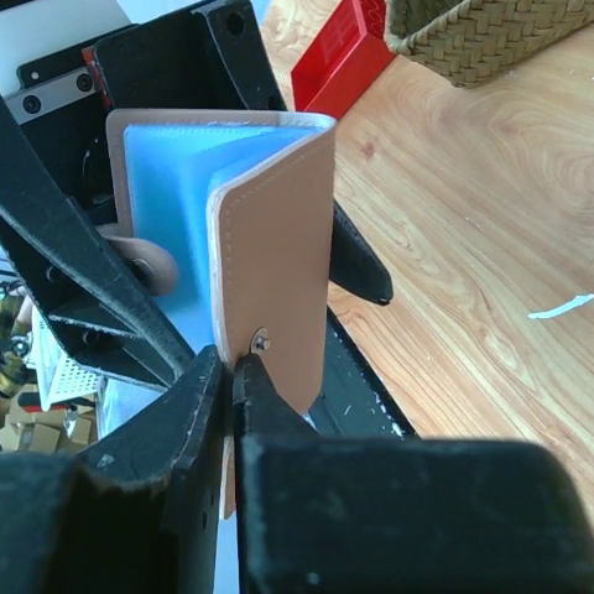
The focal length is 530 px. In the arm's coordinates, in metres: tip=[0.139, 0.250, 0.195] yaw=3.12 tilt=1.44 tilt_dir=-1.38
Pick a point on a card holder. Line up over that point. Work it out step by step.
Card holder: at (189, 201)
Going straight down, the gripper lands at: (300, 370)
Gap right in the picture ≈ 0.013 m (measured parallel to the ground, though from here the point appears left of the landing spot)
Gap up in the picture ≈ 0.037 m
Picture right, in the arm's axes = (cos(yaw), sin(yaw)) = (cos(3.12), sin(3.12)) = (-1.000, 0.022)
Picture up, in the arm's axes = (-sin(yaw), cos(yaw)) = (-0.022, -1.000)
Move = gap right × picture right + gap up × picture up = 0.013 × (-1.000, 0.022) + 0.037 × (-0.022, -1.000) = (-0.014, -0.037) m
Target = tip + move = (0.139, 0.250) + (-0.014, -0.037) = (0.125, 0.213) m
Distance to move = √((-0.014)² + (-0.037)²) = 0.040 m
Lined up to begin with (within 0.02 m)? 0.040 ≥ 0.02, so no
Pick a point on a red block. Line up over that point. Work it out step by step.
Red block: at (347, 81)
Going straight down, the gripper lands at: (300, 370)
Gap right in the picture ≈ -0.106 m (measured parallel to the ground, though from here the point appears right of the landing spot)
Gap up in the picture ≈ 0.290 m
Picture right, in the arm's axes = (cos(yaw), sin(yaw)) = (cos(3.12), sin(3.12)) = (-1.000, 0.022)
Picture up, in the arm's axes = (-sin(yaw), cos(yaw)) = (-0.022, -1.000)
Move = gap right × picture right + gap up × picture up = -0.106 × (-1.000, 0.022) + 0.290 × (-0.022, -1.000) = (0.100, -0.292) m
Target = tip + move = (0.139, 0.250) + (0.100, -0.292) = (0.239, -0.042) m
Distance to move = √(0.100² + (-0.292)²) = 0.309 m
Lined up to begin with (within 0.02 m)? 0.309 ≥ 0.02, so no
